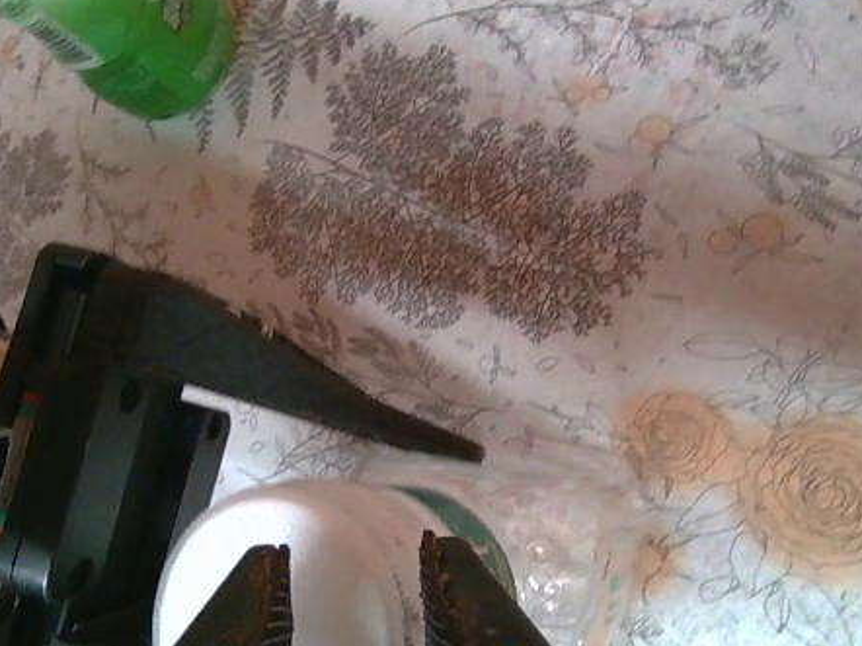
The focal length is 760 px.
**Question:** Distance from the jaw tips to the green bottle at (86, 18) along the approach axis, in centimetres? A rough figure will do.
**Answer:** ~22 centimetres.

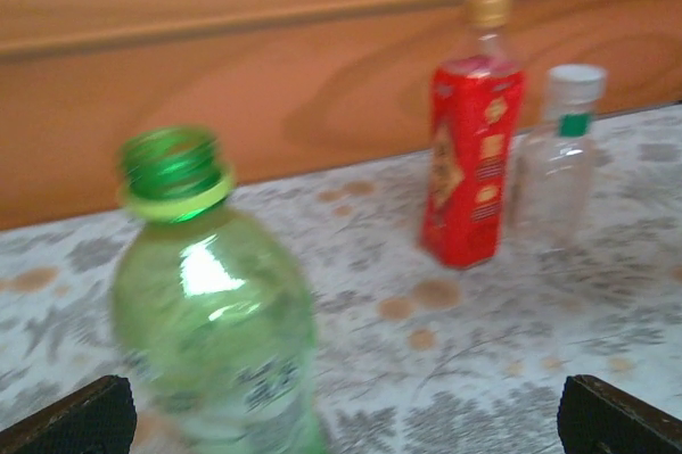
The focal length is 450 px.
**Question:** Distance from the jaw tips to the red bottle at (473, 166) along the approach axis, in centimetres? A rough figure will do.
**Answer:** ~27 centimetres.

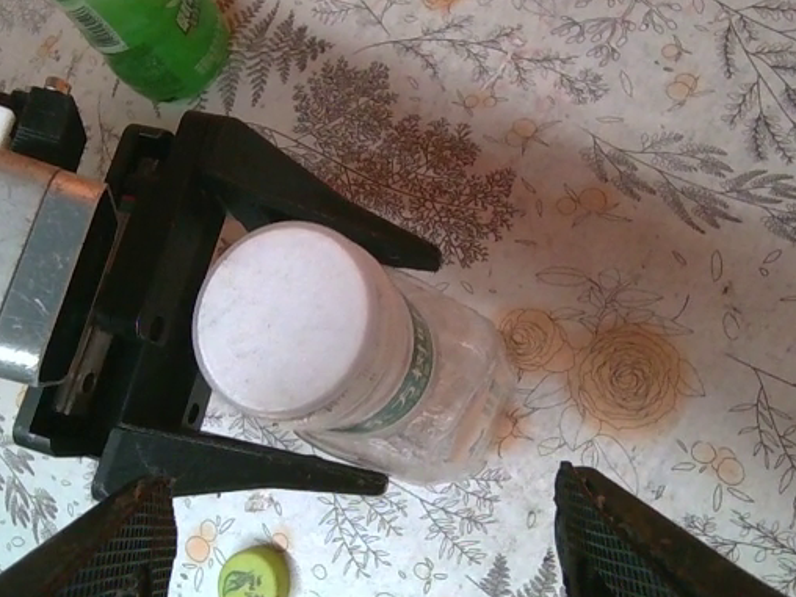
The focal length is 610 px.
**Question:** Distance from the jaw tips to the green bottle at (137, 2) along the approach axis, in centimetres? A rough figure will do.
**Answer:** ~25 centimetres.

